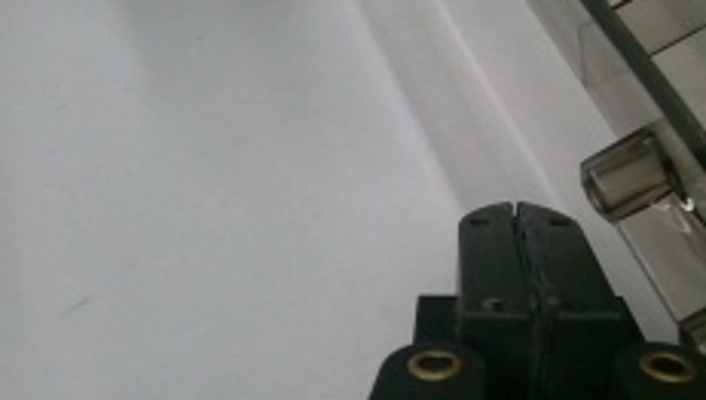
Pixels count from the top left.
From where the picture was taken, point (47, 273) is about 16.5 centimetres away.
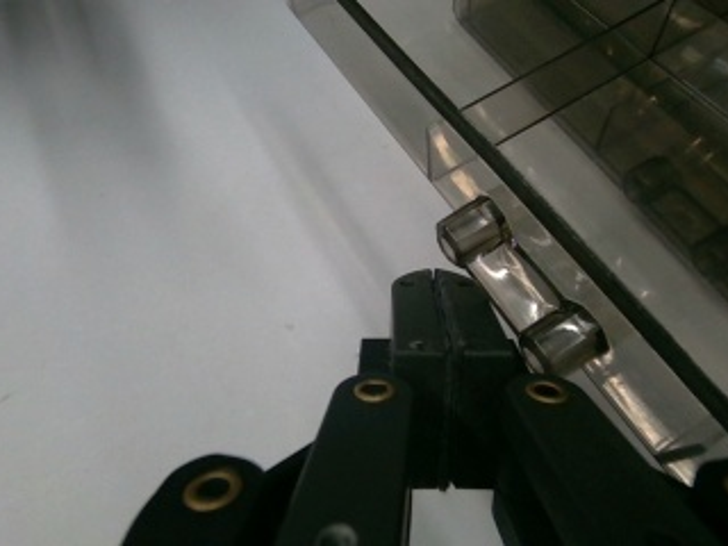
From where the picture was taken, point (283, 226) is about 16.1 centimetres away.
